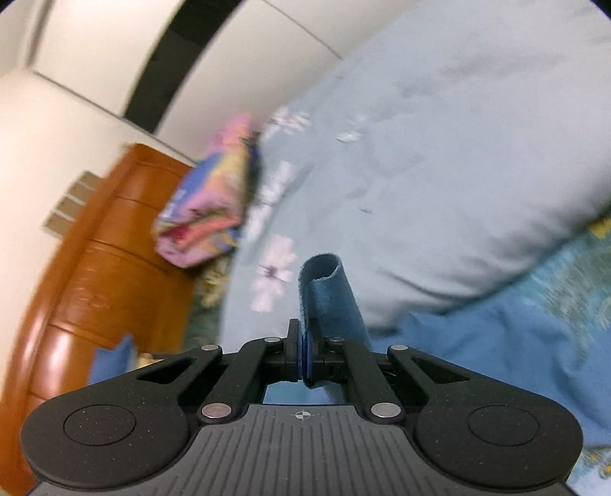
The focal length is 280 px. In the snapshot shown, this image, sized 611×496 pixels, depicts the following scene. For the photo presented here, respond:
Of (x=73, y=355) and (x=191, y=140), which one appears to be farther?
(x=191, y=140)

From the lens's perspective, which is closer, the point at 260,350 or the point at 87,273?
the point at 260,350

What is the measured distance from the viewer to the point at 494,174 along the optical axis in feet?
0.825

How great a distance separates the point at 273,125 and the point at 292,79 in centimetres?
40.3

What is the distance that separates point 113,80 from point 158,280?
4.370 feet

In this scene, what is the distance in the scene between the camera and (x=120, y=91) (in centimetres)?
126.3

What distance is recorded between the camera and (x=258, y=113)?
4.792 feet

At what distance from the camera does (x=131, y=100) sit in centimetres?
132.4

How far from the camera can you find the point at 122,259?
0.965 meters

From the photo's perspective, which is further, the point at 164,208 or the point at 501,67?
the point at 164,208

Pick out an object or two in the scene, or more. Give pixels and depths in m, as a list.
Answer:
- folded multicoloured cloth (206, 206): 0.927 m
- wooden headboard (96, 267): 0.885 m
- duvet (439, 172): 0.326 m

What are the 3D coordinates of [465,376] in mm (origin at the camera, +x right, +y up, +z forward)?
(45, -32, 65)

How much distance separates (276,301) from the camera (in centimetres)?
47.0

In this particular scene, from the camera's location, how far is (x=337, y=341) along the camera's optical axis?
10.1cm

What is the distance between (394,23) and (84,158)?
1.608 meters

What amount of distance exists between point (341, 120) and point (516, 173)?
19.91 inches

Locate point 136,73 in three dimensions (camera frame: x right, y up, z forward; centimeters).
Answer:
(-97.1, 110.6, 119.7)

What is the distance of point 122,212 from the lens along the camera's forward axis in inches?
41.65
